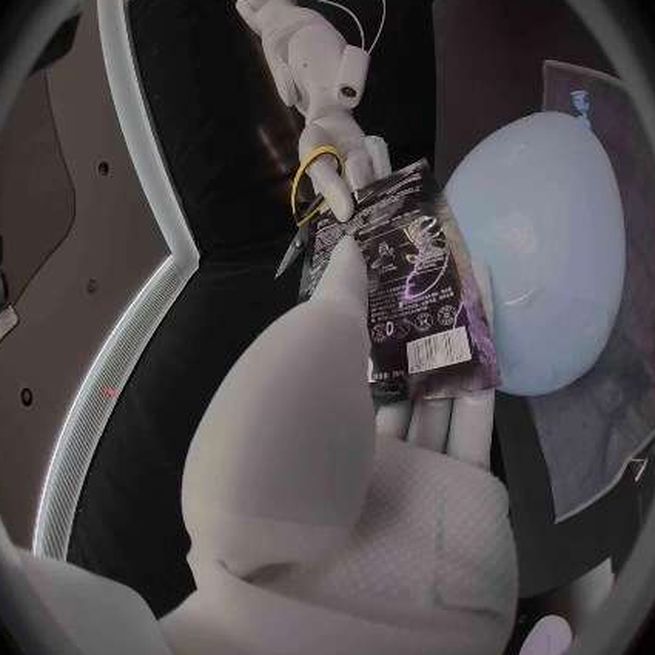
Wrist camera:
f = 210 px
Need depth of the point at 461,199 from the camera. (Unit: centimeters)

The camera is 11.8 cm from the point at 461,199.

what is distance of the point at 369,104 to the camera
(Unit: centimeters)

Looks like 81.7 cm.

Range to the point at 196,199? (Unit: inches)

Maybe 47.7 in.

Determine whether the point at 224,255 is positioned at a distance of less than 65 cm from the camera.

no

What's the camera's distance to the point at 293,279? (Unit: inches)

The camera is 44.8 in from the point at 293,279.

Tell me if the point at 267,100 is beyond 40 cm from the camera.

yes

